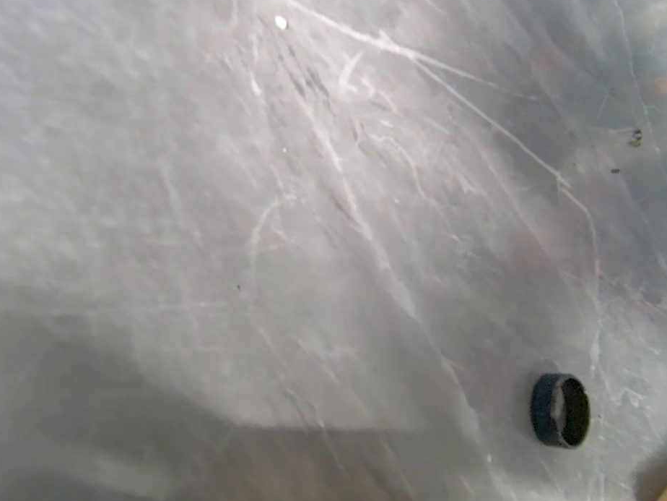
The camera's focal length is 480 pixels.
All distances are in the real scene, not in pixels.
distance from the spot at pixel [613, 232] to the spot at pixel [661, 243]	42 millimetres
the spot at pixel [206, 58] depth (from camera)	102 millimetres
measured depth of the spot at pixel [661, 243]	220 millimetres
